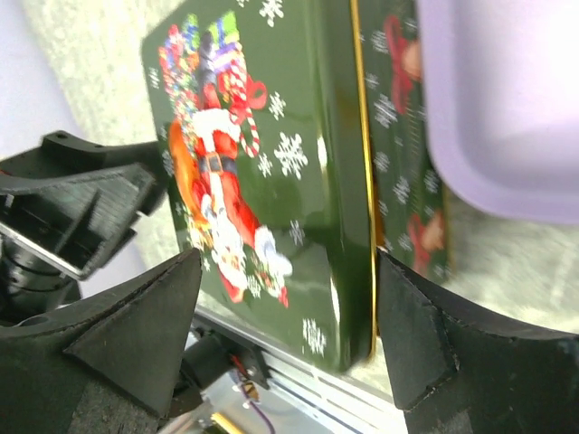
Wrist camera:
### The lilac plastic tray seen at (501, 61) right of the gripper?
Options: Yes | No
Yes

